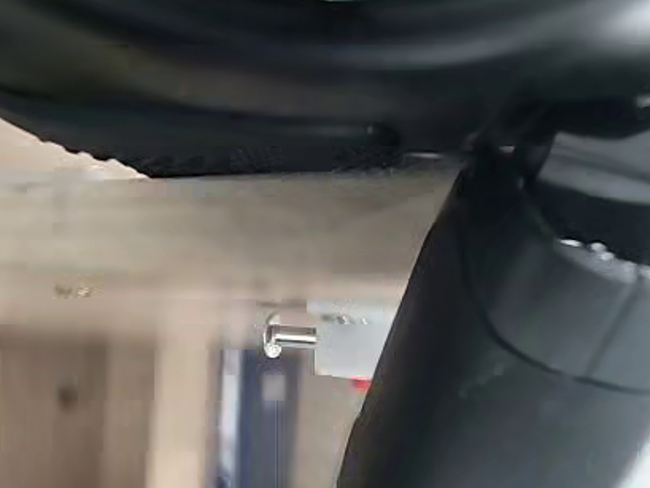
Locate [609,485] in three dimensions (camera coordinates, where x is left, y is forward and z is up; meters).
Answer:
(-0.032, 0.051, -0.028)

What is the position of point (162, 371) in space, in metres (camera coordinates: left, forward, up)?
(0.187, 0.560, -0.148)

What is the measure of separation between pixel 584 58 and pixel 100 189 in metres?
0.10

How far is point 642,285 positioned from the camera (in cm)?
4.5

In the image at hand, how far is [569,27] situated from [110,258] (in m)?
0.10

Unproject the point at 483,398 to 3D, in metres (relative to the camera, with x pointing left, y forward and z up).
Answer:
(-0.018, 0.052, -0.017)

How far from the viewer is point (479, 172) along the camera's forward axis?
0.06 m

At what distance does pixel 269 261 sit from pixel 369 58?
55 mm

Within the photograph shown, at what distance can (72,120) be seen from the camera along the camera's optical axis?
0.06 metres

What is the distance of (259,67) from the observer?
0.168ft

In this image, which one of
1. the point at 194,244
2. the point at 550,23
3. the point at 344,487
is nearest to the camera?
the point at 550,23

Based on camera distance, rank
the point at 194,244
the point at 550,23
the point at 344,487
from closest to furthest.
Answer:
1. the point at 550,23
2. the point at 344,487
3. the point at 194,244

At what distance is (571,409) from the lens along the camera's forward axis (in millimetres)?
49

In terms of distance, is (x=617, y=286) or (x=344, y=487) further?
(x=344, y=487)

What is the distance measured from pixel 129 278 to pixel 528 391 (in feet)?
0.28

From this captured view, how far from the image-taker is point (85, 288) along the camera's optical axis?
114 mm

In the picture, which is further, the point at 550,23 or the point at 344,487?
the point at 344,487

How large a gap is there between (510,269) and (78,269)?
0.10 metres

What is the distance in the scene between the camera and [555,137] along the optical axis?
5.1 centimetres

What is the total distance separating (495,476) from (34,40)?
6.8cm

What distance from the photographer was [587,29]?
0.04m

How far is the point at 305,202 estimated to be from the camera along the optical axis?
9.0 cm

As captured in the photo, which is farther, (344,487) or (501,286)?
(344,487)
